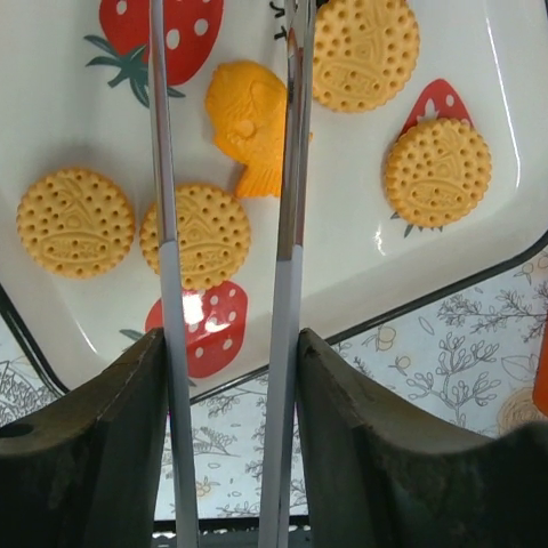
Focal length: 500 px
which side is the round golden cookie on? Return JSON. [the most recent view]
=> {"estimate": "left"}
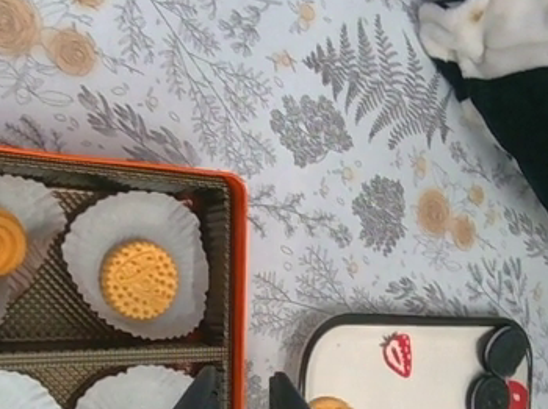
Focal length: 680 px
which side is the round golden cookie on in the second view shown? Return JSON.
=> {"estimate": "left"}
